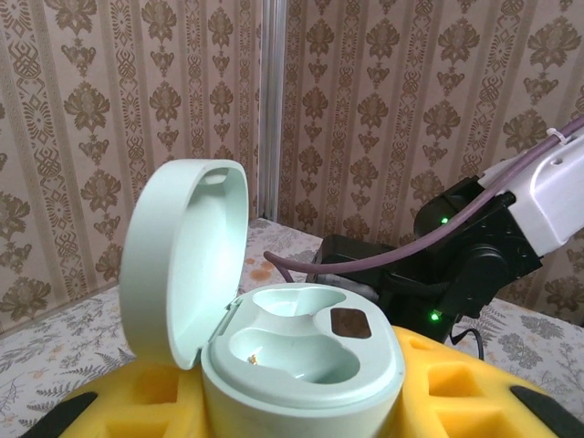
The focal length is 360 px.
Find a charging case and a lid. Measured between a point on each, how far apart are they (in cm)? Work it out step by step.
Charging case: pixel (301, 359), depth: about 7.5 cm
Lid: pixel (181, 221), depth: about 5.6 cm
Difference in the image plane: about 3.5 cm
Depth difference = 7.5 - 5.6 = 1.9 cm
Straight-line distance = sqrt(difference in the image plane^2 + depth difference^2) = sqrt(3.5^2 + 1.9^2) = 4.0 cm
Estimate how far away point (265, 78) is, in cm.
83.8
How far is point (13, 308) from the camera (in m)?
0.527
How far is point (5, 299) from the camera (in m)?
0.516
